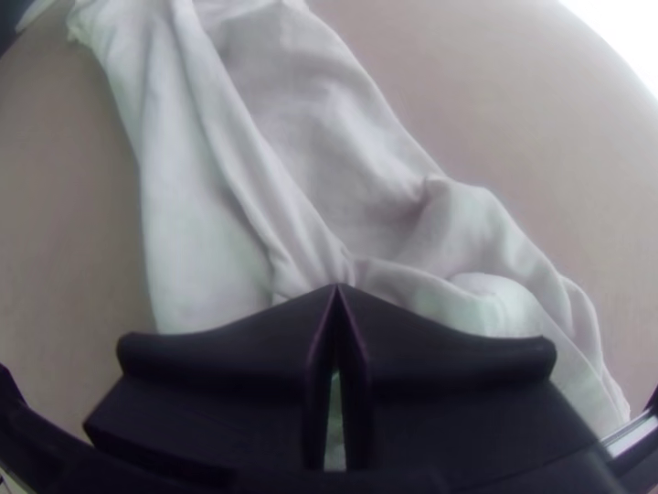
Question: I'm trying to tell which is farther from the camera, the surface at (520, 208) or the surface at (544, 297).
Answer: surface at (520, 208)

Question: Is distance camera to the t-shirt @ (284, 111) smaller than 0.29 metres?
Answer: yes

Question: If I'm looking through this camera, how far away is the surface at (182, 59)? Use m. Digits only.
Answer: 0.126

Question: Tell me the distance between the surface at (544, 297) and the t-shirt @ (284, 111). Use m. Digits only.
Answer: 0.130

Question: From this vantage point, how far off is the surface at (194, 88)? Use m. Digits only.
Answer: 0.121

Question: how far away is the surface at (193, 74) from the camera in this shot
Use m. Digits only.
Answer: 0.122

